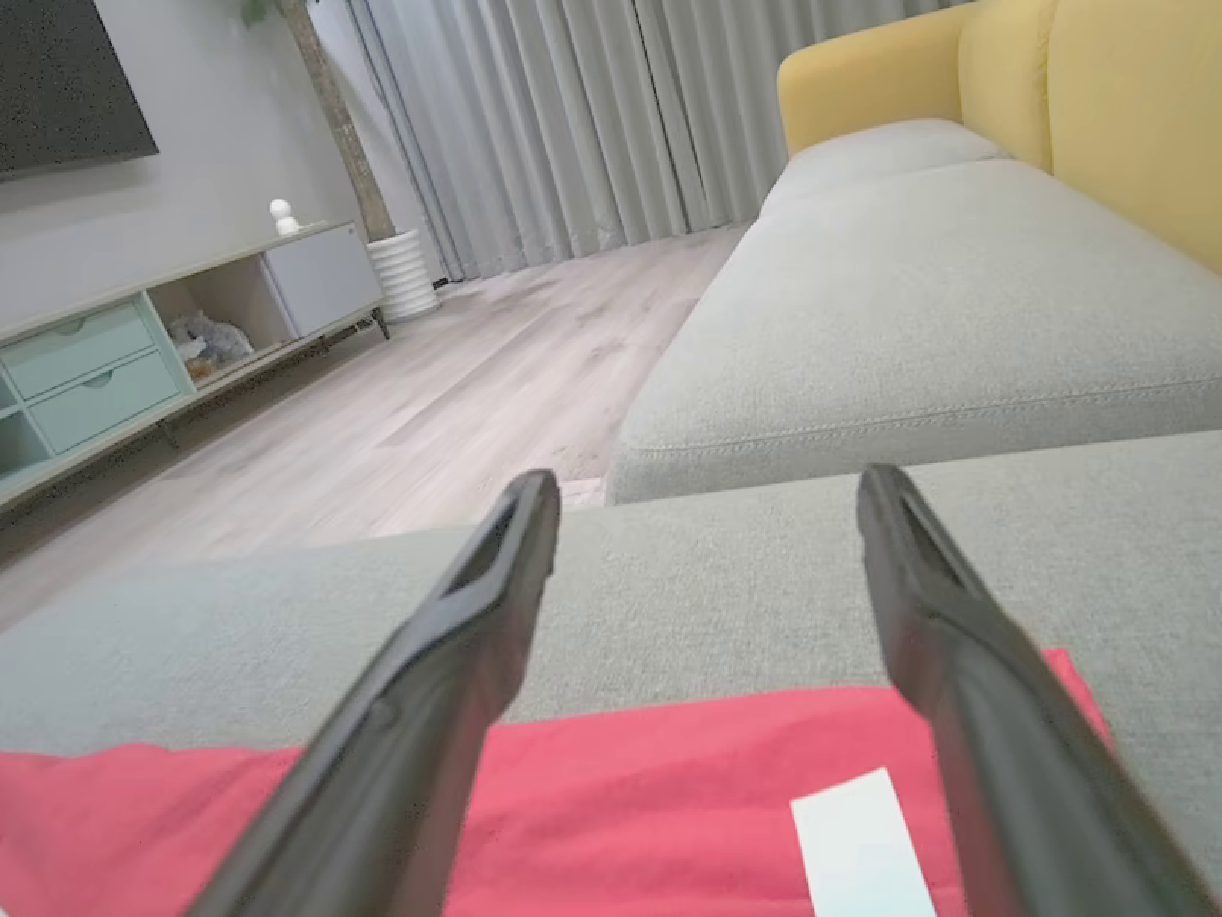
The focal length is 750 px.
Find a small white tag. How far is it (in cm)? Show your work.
Location: (855, 843)
Opposite edges: (807, 875), (912, 840)
Size in the image = sqrt((912 - 807)^2 + (875 - 840)^2) = 111 px
Physical size: about 2.8 cm
Distance from the camera = focal length * physical size / size in the image = 750 * 2.8 / 111 = 18.9 cm
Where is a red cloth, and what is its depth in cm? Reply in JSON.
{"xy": [632, 800], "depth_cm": 21.7}
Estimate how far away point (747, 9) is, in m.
3.25
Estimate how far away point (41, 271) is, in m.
2.13
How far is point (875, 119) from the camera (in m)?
2.56
